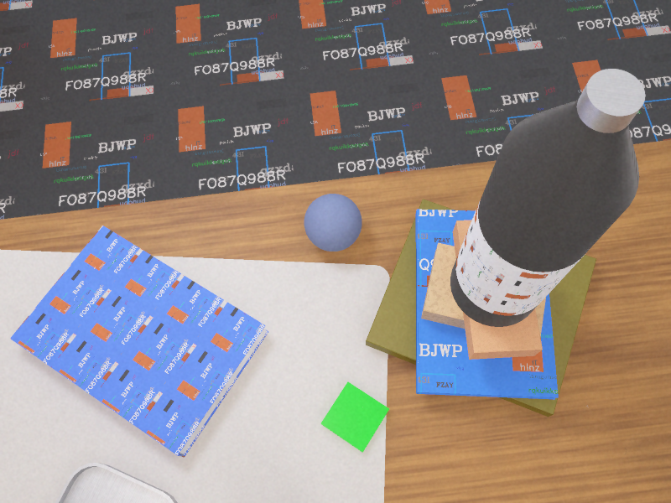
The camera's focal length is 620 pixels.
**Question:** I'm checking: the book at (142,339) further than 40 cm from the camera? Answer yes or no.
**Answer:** yes

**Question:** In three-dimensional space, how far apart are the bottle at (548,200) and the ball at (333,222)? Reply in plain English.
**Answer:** Around 33.1 cm, point to point.

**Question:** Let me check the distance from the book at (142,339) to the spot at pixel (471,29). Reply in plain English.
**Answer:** The distance is about 138.7 cm.

